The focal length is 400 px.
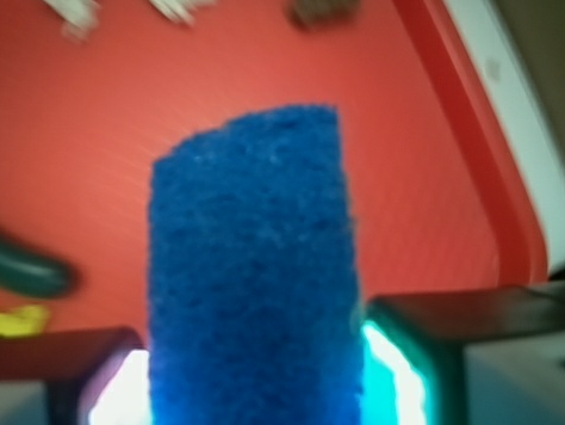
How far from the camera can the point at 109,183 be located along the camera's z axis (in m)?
0.198

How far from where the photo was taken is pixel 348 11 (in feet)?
0.693

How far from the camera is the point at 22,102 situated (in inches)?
7.63

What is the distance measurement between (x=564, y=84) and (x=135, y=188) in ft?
0.788

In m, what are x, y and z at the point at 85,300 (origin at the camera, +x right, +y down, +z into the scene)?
(-0.101, 0.045, 0.194)

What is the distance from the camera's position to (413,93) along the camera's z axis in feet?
0.715

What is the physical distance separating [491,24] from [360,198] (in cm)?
13.3

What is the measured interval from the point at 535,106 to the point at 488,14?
2.41 inches

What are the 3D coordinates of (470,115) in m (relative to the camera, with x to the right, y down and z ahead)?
(0.099, -0.051, 0.210)

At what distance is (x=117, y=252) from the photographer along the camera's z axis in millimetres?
197

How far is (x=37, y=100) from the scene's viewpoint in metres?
0.195

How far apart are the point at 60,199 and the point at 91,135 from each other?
0.037 metres

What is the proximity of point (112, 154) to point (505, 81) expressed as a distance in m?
0.226

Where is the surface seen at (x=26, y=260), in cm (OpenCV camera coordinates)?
(-12.3, 2.3, 17.9)

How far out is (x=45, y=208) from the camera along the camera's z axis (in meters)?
0.193

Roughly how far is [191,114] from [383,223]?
0.384ft

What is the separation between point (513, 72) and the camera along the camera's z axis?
0.231m

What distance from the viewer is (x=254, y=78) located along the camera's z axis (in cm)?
20.8
